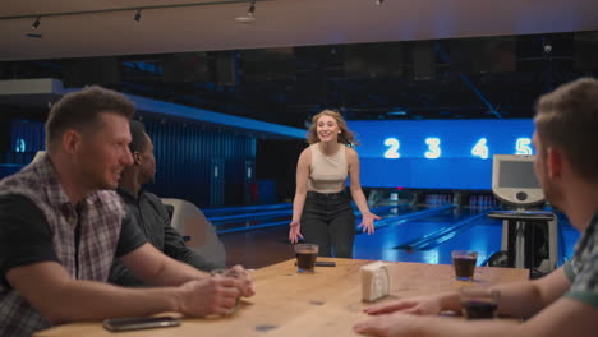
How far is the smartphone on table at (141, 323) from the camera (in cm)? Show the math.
Edges: (103, 326), (181, 320)
Actual size ~ 15.9 cm
Size in pixels = sqrt((181 - 103)**2 + (326 - 320)**2) = 78 px
Focal length ~ 640 px
Depth = focal length * actual size / size in pixels = 640 * 15.9 / 78 = 130.5 cm
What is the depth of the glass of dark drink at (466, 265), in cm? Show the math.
Edges: (464, 250), (464, 280)
Actual size ~ 9.3 cm
Size in pixels = 280 - 250 = 30 px
Depth = focal length * actual size / size in pixels = 640 * 9.3 / 30 = 198.4 cm
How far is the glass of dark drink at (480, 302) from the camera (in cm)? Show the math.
Edges: (461, 303), (499, 303)
Actual size ~ 8.0 cm
Size in pixels = 499 - 461 = 38 px
Depth = focal length * actual size / size in pixels = 640 * 8.0 / 38 = 134.7 cm
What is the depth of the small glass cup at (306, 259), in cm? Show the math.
Edges: (306, 243), (306, 271)
Actual size ~ 9.1 cm
Size in pixels = 271 - 243 = 28 px
Depth = focal length * actual size / size in pixels = 640 * 9.1 / 28 = 208.0 cm
